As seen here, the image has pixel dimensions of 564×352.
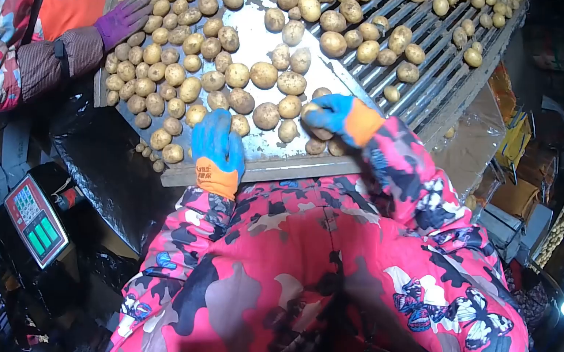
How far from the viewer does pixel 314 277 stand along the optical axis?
16.7cm

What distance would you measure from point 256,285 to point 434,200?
0.260 metres

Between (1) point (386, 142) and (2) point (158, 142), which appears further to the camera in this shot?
(2) point (158, 142)

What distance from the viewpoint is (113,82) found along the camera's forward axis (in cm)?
38.0

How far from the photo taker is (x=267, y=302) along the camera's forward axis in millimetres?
151

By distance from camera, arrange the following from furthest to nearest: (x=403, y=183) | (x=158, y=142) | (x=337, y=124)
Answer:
(x=158, y=142) → (x=337, y=124) → (x=403, y=183)

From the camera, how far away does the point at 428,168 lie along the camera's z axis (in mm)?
278

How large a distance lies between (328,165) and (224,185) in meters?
0.201

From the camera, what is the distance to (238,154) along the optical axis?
1.260 feet

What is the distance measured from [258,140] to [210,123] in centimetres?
11.8

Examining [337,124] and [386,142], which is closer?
[386,142]

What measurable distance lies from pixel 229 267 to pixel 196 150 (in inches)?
10.99

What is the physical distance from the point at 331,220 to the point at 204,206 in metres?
0.232

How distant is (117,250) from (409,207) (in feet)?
4.435

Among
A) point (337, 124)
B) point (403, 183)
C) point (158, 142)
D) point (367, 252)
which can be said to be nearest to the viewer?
point (367, 252)

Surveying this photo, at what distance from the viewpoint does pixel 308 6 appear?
0.343 m

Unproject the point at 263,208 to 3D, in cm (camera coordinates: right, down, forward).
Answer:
(-3.2, 5.8, 39.5)

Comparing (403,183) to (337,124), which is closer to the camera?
(403,183)

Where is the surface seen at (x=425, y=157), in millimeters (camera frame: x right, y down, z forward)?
(209, -25, 279)

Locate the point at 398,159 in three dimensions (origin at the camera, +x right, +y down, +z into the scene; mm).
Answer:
(167, -22, 292)

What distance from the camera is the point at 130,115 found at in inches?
17.72

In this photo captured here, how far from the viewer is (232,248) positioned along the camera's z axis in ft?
0.730

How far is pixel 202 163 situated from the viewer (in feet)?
1.258
